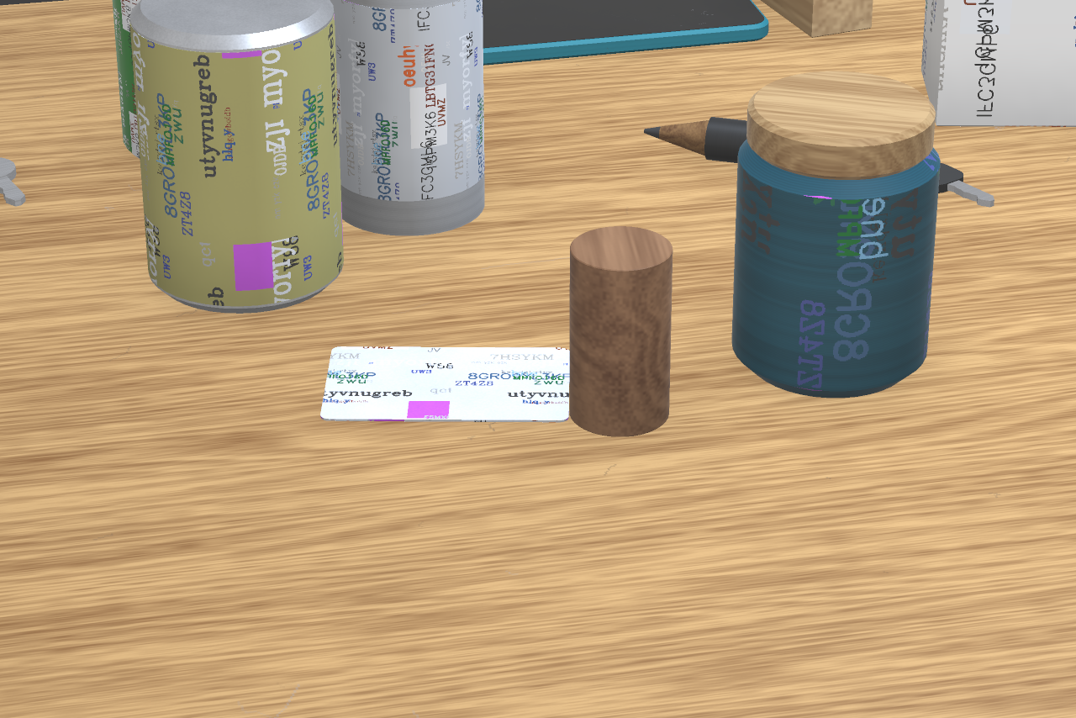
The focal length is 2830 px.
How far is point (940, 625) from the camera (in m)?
0.86
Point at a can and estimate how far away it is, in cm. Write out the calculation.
Pixel: (239, 150)
Opposite edges: (140, 158), (339, 151)
Span in the image = √((339 − 140)² + (158 − 151)²) = 199 px
Actual span ≈ 7.3 cm
Depth = focal length × actual span ÷ span in the image = 2830 × 7.3 ÷ 199 = 103.8 cm
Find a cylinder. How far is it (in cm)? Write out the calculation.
Pixel: (619, 330)
Opposite edges: (619, 436), (621, 226)
Span in the image = √((621 − 619)² + (436 − 226)²) = 210 px
Actual span ≈ 7.2 cm
Depth = focal length × actual span ÷ span in the image = 2830 × 7.2 ÷ 210 = 97.0 cm
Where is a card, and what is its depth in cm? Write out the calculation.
Pixel: (447, 384)
Opposite edges: (325, 383), (568, 385)
Span in the image = √((568 − 325)² + (385 − 383)²) = 243 px
Actual span ≈ 8.6 cm
Depth = focal length × actual span ÷ span in the image = 2830 × 8.6 ÷ 243 = 100.2 cm
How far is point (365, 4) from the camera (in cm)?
106.9
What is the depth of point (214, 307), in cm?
104.7
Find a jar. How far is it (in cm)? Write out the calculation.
Pixel: (835, 234)
Opposite edges: (831, 397), (841, 71)
Span in the image = √((841 − 831)² + (397 − 71)²) = 326 px
Actual span ≈ 11.4 cm
Depth = focal length × actual span ÷ span in the image = 2830 × 11.4 ÷ 326 = 99.0 cm
